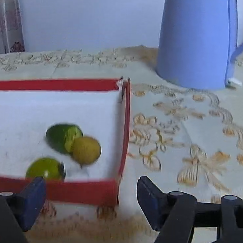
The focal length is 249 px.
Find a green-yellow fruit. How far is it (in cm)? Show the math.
Position in the image: (46, 168)
Opposite edges: (27, 168), (64, 169)
Size in the image = sqrt((64 - 27)**2 + (169 - 168)**2) = 37 px
True size ~ 3.2 cm
Distance = focal length * true size / size in the image = 249 * 3.2 / 37 = 21.5 cm
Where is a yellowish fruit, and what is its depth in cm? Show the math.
Position in the image: (86, 150)
Opposite edges: (71, 150), (100, 150)
Size in the image = 100 - 71 = 29 px
True size ~ 2.9 cm
Distance = focal length * true size / size in the image = 249 * 2.9 / 29 = 24.9 cm
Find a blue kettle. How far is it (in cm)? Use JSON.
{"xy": [197, 24], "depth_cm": 35.3}
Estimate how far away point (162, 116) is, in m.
0.323
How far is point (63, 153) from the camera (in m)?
0.261
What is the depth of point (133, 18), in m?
0.980
